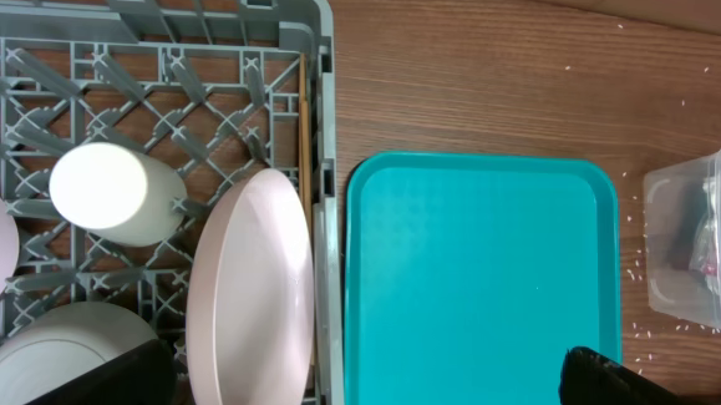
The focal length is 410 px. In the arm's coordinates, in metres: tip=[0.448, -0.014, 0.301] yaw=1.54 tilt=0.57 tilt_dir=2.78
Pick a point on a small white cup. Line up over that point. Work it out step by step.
Small white cup: at (115, 188)
Going straight down, the gripper lands at: (306, 282)
Gap right in the image ≈ -0.128 m
Gap up in the image ≈ 0.064 m
Image right, in the arm's axes = (cos(yaw), sin(yaw)) = (cos(1.54), sin(1.54)) = (0.031, 1.000)
Image up, in the arm's axes = (-sin(yaw), cos(yaw)) = (-1.000, 0.031)
Move = gap right × image right + gap up × image up = -0.128 × (0.031, 1.000) + 0.064 × (-1.000, 0.031) = (-0.068, -0.126) m
Target = tip + move = (0.448, -0.014) + (-0.068, -0.126) = (0.380, -0.140) m
Length of the move = √((-0.068)² + (-0.126)²) = 0.143 m
Lined up already (within 0.02 m)? 0.143 ≥ 0.02, so no
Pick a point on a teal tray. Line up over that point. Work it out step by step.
Teal tray: at (483, 259)
Going straight down, the gripper lands at: (306, 282)
Gap right in the image ≈ 0.188 m
Gap up in the image ≈ 0.019 m
Image right, in the arm's axes = (cos(yaw), sin(yaw)) = (cos(1.54), sin(1.54)) = (0.031, 1.000)
Image up, in the arm's axes = (-sin(yaw), cos(yaw)) = (-1.000, 0.031)
Move = gap right × image right + gap up × image up = 0.188 × (0.031, 1.000) + 0.019 × (-1.000, 0.031) = (-0.013, 0.189) m
Target = tip + move = (0.448, -0.014) + (-0.013, 0.189) = (0.435, 0.175) m
Length of the move = √((-0.013)² + 0.189²) = 0.189 m
Lined up already (within 0.02 m)? 0.189 ≥ 0.02, so no
